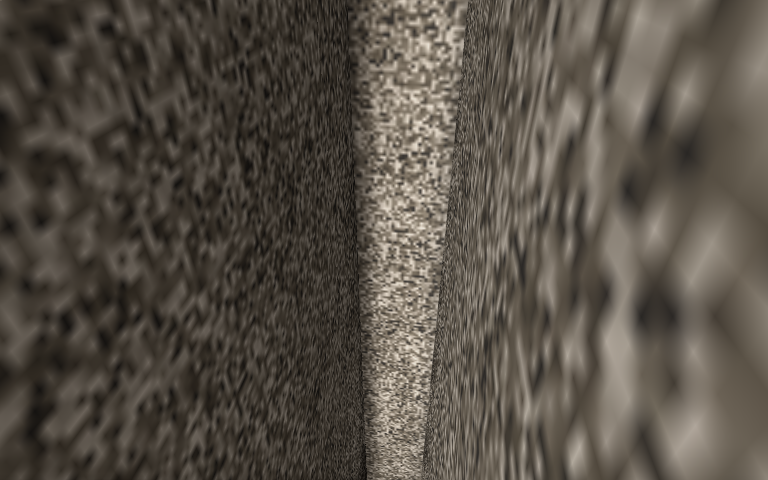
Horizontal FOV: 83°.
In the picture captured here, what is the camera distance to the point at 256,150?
0.243 metres

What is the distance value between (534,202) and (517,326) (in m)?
0.028

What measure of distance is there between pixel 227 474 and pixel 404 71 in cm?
40.1

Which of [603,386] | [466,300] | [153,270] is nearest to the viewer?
[603,386]

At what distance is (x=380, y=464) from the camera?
93.8cm

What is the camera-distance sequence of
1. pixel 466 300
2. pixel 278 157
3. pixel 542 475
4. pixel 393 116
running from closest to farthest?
1. pixel 542 475
2. pixel 466 300
3. pixel 278 157
4. pixel 393 116

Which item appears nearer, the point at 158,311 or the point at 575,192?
the point at 575,192

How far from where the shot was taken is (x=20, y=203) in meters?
0.106

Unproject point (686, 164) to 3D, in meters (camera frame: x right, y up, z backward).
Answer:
(0.025, 0.006, -0.036)

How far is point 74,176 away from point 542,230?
0.123m

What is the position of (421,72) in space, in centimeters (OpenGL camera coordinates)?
(4.0, 18.0, -46.7)

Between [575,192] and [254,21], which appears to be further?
[254,21]

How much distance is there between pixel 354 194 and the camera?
558mm

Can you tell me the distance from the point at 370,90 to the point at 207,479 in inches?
15.73

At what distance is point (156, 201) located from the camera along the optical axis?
0.158 metres

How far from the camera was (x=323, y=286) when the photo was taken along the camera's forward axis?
42.6 centimetres

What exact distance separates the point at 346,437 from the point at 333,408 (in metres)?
0.147

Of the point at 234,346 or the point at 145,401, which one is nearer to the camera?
the point at 145,401

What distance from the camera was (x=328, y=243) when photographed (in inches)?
17.07

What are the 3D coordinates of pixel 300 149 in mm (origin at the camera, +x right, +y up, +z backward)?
(-62, 67, -321)

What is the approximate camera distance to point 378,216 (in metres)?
0.578

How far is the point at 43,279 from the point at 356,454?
753 mm

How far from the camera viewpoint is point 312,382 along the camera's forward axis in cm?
41.0
